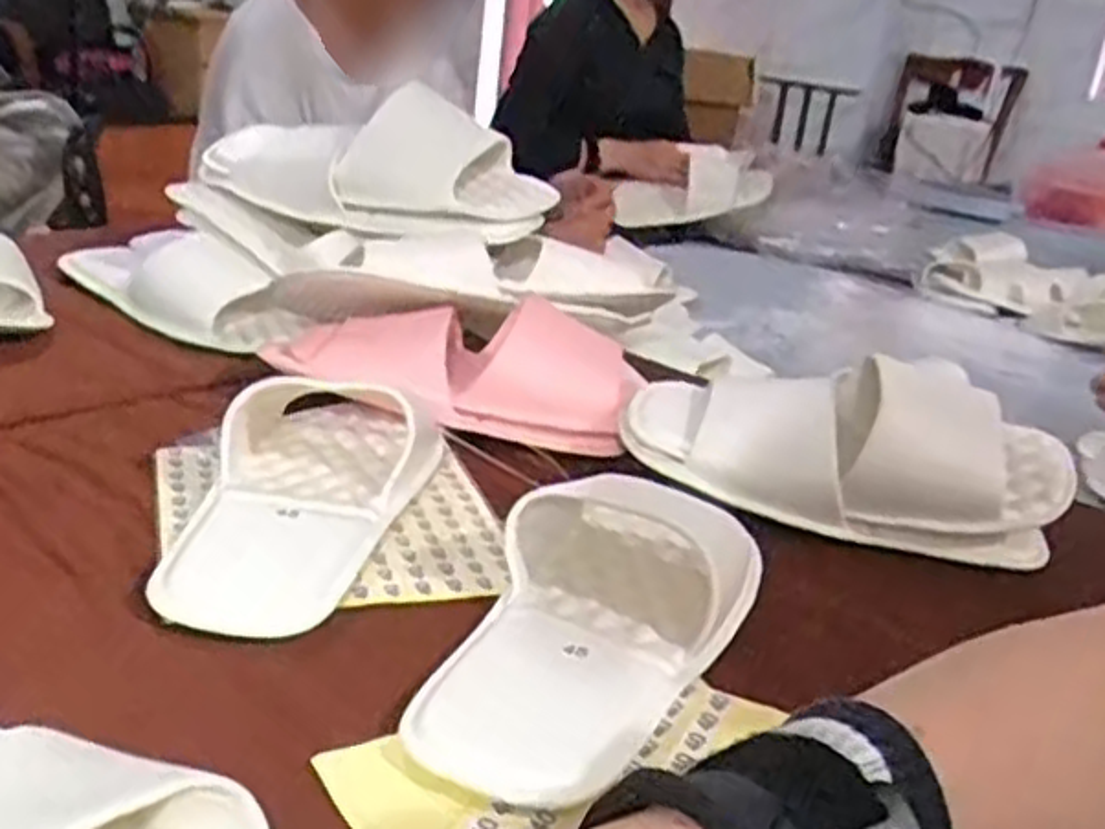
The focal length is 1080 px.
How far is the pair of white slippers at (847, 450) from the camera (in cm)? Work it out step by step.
Endpoints: (627, 404), (1076, 487)
True size ≈ 24.9 cm
Size in the image = sqrt((1076 - 627)^2 + (487 - 404)^2) = 457 px
Distance = focal length * true size / size in the image = 1080 * 24.9 / 457 = 58.8 cm
